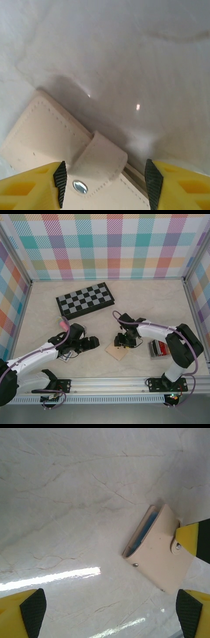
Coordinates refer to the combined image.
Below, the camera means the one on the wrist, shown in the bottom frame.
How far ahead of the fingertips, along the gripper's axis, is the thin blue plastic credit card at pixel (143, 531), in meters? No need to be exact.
0.11
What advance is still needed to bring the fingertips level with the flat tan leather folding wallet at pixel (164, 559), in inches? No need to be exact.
4
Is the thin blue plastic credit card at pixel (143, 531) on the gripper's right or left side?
right
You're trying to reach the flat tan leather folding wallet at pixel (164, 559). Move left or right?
right
